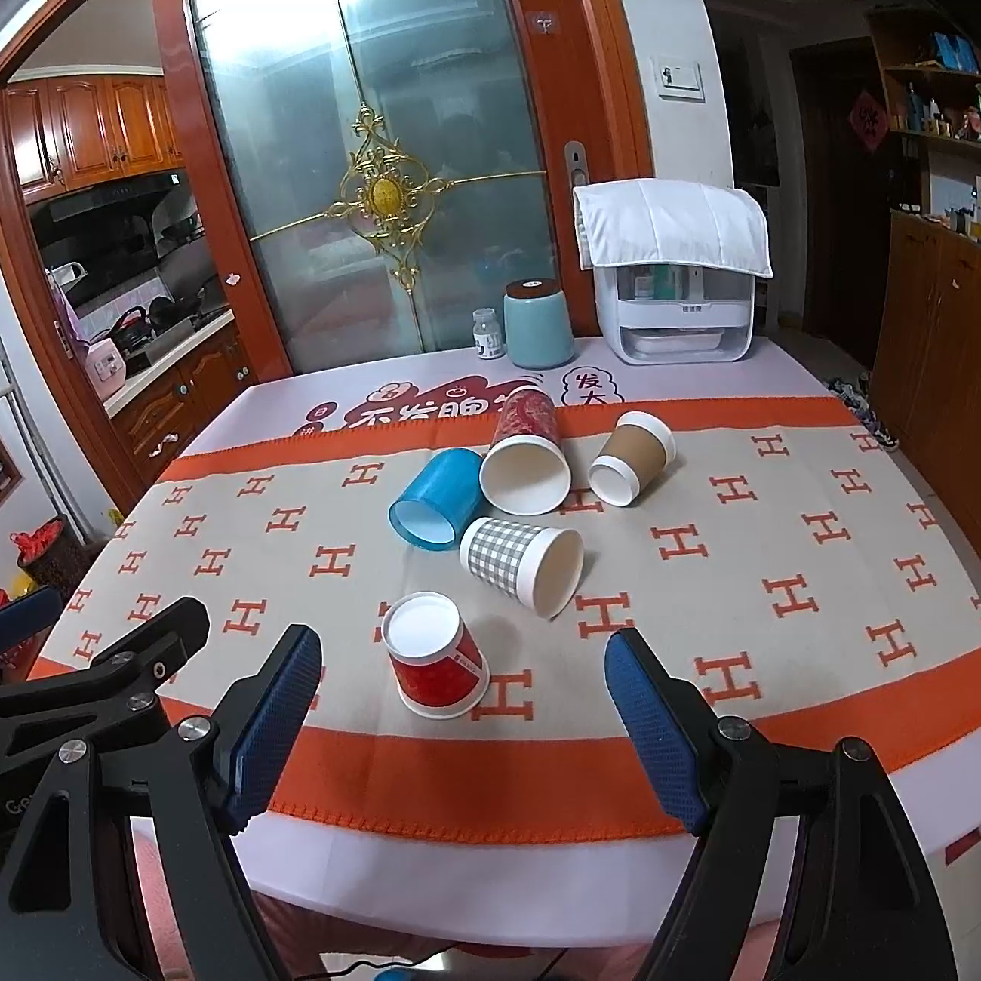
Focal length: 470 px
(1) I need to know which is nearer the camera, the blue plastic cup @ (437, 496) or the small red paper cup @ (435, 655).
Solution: the small red paper cup
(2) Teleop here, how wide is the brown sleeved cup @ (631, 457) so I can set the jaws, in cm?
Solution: about 6.6 cm
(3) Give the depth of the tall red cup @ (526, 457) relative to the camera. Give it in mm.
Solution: about 464 mm
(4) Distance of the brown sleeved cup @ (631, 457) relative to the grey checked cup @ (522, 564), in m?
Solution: about 0.181 m
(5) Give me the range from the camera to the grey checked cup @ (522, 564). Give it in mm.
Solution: about 359 mm
